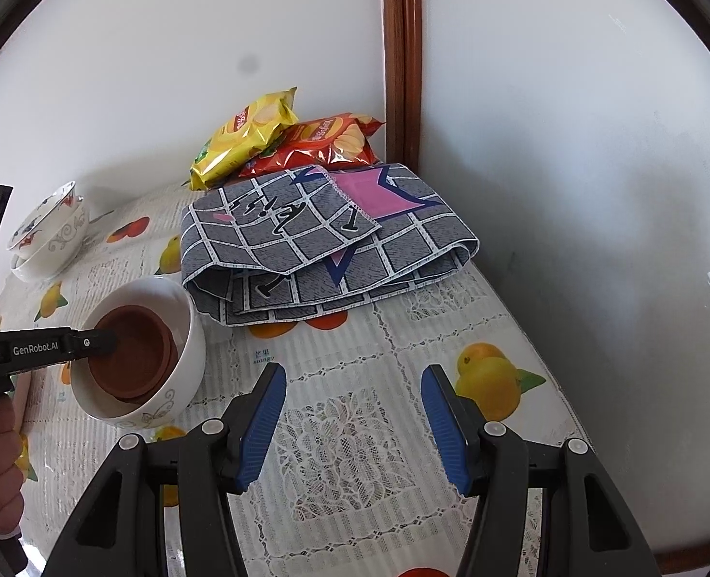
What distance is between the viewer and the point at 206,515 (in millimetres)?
43

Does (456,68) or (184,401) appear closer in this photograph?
(184,401)

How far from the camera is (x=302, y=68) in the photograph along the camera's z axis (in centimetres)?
40.9

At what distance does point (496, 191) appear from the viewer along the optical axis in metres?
0.371

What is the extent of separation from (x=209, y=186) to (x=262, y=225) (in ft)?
0.624

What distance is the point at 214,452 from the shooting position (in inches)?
2.55

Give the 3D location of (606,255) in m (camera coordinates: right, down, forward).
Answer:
(0.262, -0.036, 0.226)

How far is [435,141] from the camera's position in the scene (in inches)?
18.48

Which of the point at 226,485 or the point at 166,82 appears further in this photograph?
the point at 166,82

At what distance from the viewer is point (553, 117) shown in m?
0.231

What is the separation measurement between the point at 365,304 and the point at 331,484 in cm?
14.4

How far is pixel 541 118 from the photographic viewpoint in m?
0.248

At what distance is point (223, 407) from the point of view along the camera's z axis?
189 mm

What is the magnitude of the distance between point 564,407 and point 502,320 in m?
0.093

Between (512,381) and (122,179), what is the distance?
0.655 m

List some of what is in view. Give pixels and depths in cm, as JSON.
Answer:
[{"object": "brown bowls", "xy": [131, 357], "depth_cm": 16.9}]

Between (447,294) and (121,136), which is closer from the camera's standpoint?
(447,294)

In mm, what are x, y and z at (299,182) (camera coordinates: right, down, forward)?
(-58, -112, 297)
